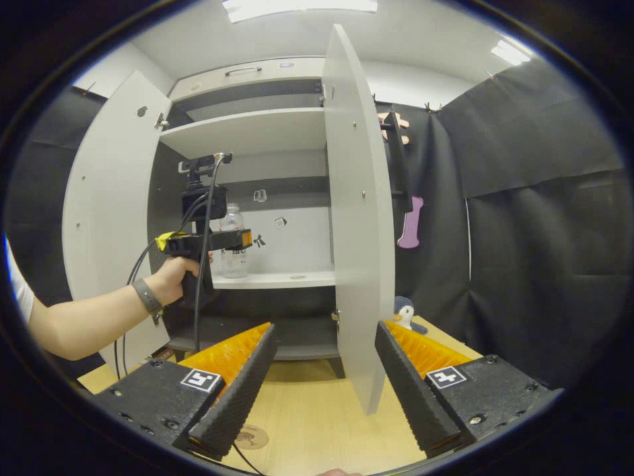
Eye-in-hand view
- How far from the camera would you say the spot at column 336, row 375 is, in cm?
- The estimated depth of the spot at column 336, row 375 from the camera is 47.8 centimetres.
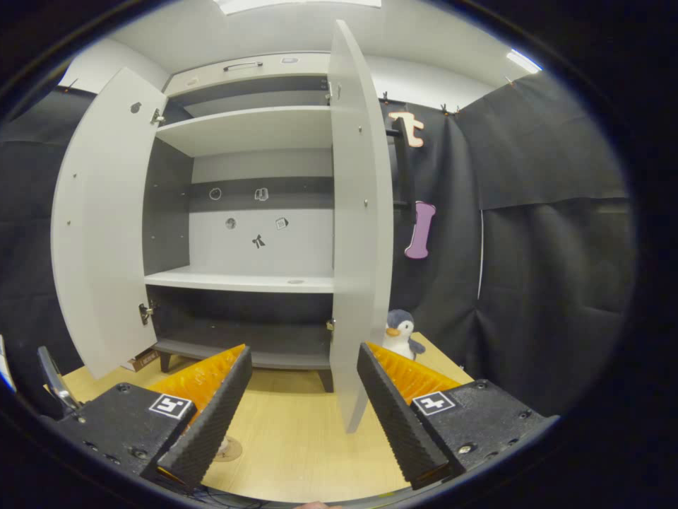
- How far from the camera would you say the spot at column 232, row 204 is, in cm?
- The estimated depth of the spot at column 232, row 204 from the camera is 67.2 centimetres.
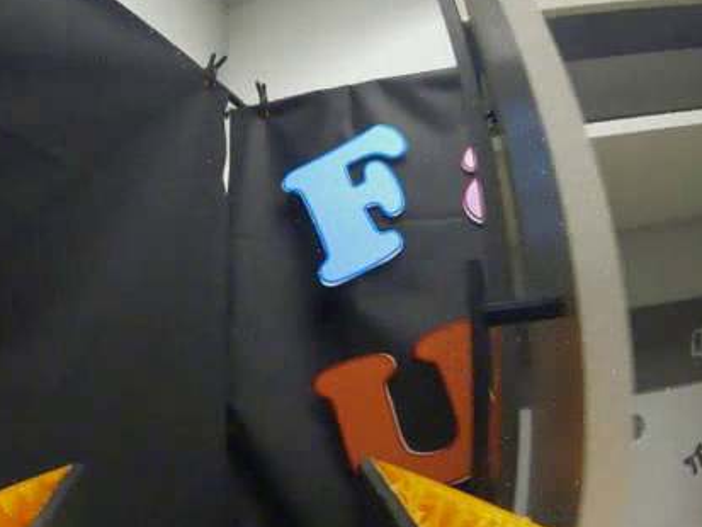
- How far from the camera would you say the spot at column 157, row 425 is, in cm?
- The estimated depth of the spot at column 157, row 425 from the camera is 74.6 centimetres.
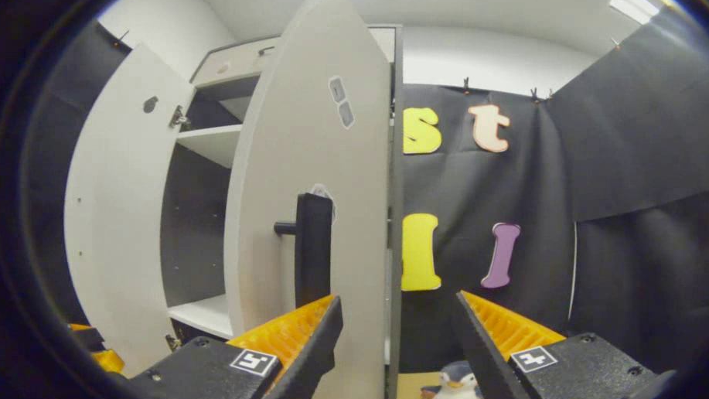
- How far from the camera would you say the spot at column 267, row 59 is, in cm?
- The estimated depth of the spot at column 267, row 59 from the camera is 44.0 centimetres.
